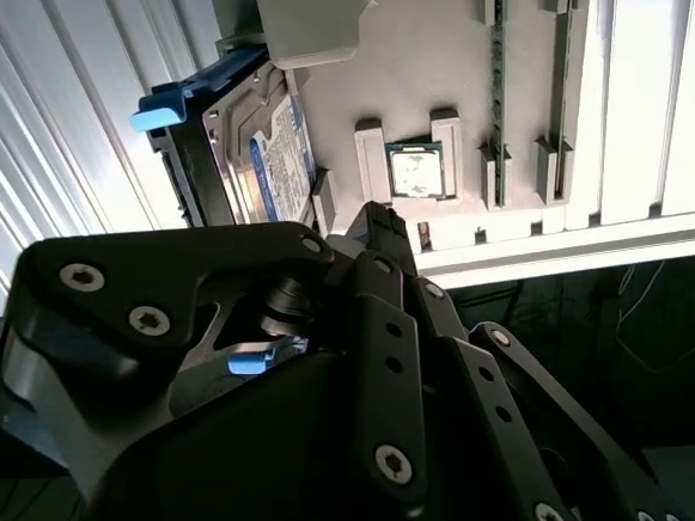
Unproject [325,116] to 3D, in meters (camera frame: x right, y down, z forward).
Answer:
(-0.014, -0.090, 0.298)

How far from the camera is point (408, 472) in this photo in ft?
0.210

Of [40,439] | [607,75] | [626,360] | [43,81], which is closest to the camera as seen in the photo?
[40,439]

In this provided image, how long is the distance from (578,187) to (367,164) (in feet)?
0.475

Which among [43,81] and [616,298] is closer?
[43,81]

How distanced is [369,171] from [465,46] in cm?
9.2

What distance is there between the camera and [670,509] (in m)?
0.085

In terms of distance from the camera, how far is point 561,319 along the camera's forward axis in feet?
4.560

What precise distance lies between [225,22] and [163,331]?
10.06 inches

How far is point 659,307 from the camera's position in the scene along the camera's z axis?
4.416 ft

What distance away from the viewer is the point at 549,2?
25.0 cm

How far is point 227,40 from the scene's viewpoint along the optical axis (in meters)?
0.243

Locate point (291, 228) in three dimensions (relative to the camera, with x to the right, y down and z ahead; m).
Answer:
(-0.014, -0.008, 0.116)

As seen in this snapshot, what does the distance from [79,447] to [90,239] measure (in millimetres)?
34

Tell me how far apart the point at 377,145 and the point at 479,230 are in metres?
0.106

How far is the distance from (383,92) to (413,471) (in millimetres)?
259

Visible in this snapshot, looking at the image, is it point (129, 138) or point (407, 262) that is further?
point (129, 138)

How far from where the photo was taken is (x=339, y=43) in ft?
0.492

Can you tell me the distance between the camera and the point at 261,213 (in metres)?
0.199

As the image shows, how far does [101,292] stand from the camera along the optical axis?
0.072 meters

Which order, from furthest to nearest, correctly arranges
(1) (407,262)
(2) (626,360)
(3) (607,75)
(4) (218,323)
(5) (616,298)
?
(2) (626,360) → (5) (616,298) → (3) (607,75) → (1) (407,262) → (4) (218,323)

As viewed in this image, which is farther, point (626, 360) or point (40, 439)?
point (626, 360)

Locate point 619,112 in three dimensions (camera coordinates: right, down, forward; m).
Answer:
(0.168, -0.092, 0.292)
